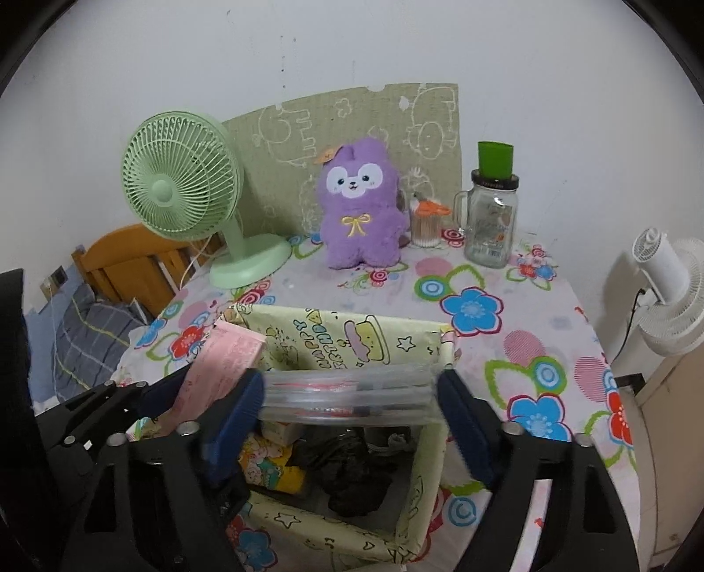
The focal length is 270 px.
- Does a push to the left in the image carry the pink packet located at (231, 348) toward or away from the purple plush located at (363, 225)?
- Away from
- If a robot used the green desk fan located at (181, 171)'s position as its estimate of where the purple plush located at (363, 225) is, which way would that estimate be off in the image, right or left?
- Left
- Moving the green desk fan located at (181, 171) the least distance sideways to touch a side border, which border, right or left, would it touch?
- Left
